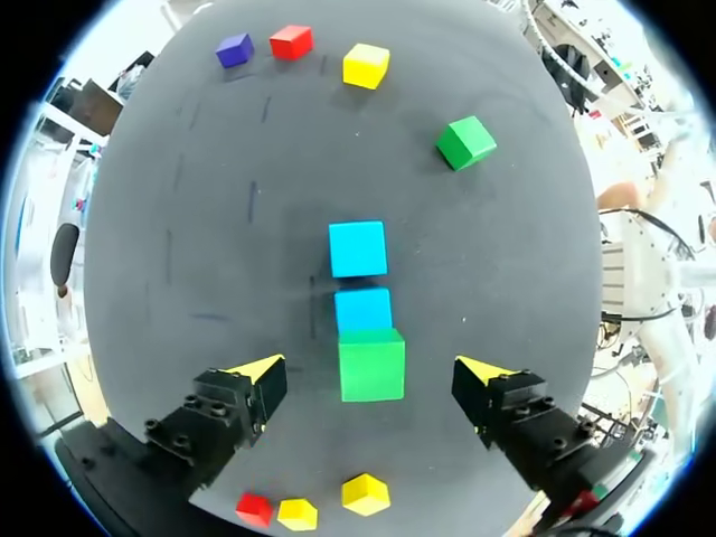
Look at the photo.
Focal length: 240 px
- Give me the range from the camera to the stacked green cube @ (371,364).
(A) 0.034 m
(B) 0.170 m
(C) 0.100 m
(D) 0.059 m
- C
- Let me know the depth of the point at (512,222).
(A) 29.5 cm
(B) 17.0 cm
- B
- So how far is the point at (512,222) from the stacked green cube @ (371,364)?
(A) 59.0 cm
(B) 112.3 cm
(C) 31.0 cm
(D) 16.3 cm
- D
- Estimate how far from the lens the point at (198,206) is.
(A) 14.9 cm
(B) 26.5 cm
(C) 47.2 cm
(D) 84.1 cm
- A
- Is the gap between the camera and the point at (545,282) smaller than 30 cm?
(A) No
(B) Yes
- B
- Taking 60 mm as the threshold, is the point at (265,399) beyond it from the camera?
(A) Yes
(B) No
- A
